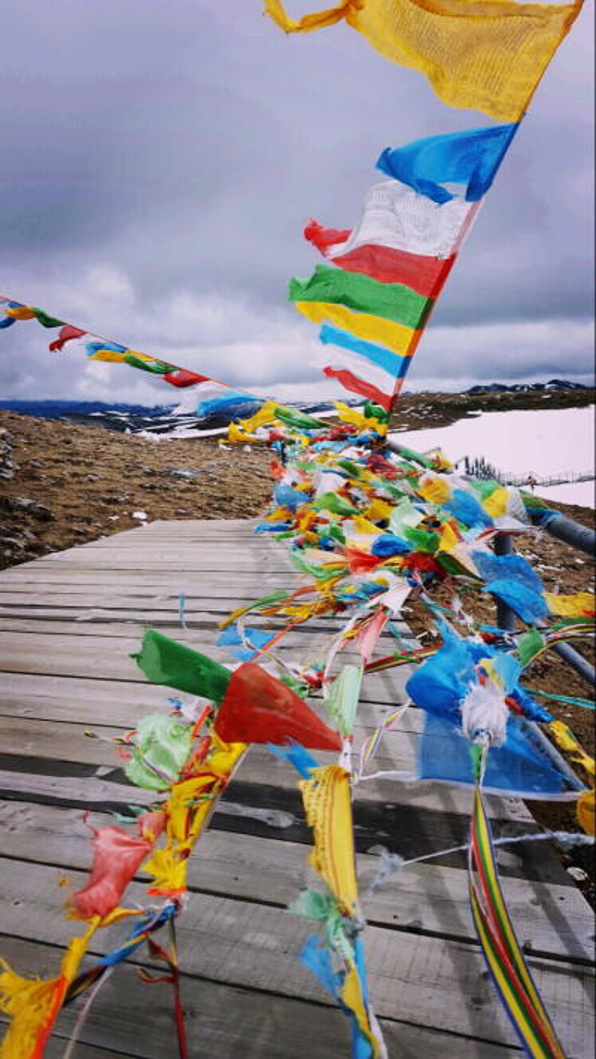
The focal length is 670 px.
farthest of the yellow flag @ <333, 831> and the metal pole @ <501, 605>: The metal pole.
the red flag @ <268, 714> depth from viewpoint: 106.2 centimetres.
